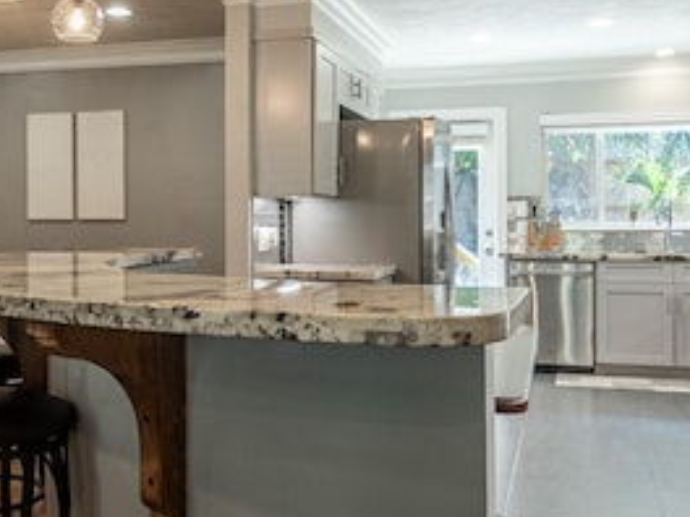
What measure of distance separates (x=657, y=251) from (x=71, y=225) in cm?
467

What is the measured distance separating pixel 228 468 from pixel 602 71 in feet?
20.7

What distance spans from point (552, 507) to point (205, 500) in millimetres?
2417

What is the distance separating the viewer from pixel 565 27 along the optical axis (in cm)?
598

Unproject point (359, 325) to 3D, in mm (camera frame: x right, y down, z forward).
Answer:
(15, 90, 1224)

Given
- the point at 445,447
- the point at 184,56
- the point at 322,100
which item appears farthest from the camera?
the point at 184,56

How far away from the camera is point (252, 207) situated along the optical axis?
185 inches

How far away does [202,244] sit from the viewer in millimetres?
6485

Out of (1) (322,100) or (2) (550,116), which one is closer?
(1) (322,100)

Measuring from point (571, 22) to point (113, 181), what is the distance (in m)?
3.45

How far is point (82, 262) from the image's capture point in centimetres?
258

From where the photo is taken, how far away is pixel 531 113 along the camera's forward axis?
744 cm

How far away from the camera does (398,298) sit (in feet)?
4.85

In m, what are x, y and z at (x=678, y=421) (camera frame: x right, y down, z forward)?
(1.91, 0.94, 5.44)

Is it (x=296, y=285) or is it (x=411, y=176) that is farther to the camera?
(x=411, y=176)

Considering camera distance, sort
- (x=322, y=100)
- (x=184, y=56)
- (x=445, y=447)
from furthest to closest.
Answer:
(x=184, y=56), (x=322, y=100), (x=445, y=447)

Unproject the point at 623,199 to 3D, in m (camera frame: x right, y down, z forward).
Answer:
(2.25, -0.50, 7.51)

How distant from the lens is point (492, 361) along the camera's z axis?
5.22 ft

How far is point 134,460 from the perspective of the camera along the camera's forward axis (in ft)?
6.14

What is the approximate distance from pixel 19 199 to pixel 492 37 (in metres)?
3.84

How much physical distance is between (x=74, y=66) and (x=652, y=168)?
4.72 m

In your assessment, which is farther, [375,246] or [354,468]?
[375,246]

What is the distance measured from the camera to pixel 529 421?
530 cm
